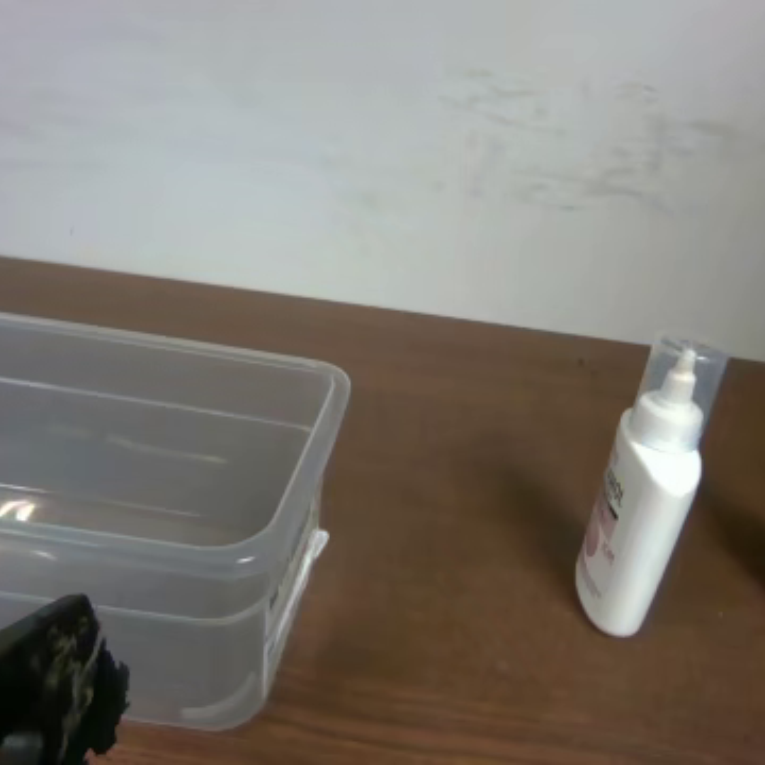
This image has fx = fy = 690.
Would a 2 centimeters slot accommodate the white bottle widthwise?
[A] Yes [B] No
[B]
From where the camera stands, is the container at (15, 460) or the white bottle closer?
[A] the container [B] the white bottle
[B]
